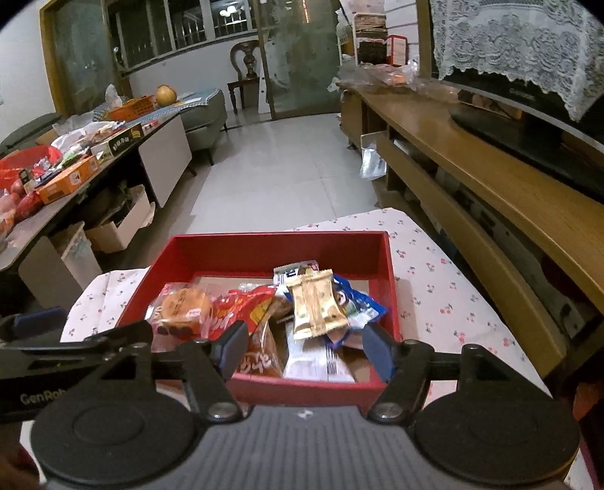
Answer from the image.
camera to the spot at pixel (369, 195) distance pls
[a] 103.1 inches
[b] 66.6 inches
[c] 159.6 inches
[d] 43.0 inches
d
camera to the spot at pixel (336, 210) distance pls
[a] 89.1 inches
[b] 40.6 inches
b
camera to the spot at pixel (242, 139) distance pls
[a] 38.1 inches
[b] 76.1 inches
b
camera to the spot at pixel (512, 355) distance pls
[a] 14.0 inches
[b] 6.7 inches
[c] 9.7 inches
c
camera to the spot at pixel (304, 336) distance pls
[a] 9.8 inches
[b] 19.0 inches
a
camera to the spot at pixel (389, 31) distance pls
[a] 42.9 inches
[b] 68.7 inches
a
